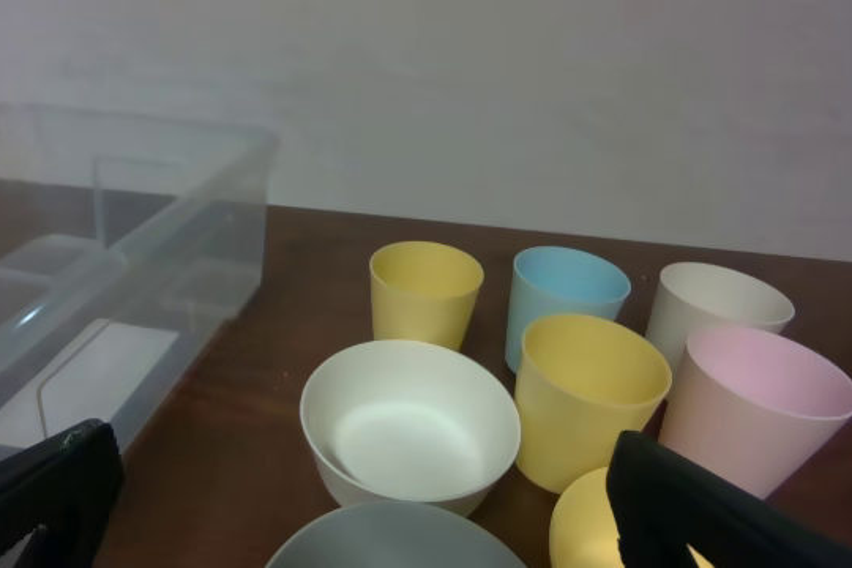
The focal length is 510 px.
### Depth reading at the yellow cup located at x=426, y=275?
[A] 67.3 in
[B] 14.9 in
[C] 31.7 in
[B] 14.9 in

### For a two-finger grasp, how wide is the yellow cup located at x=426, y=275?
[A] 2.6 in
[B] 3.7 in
[A] 2.6 in

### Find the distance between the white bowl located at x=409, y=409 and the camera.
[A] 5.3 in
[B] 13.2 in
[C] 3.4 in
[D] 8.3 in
[B] 13.2 in

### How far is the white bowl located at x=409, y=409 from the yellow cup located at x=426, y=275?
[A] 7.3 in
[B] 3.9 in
[B] 3.9 in

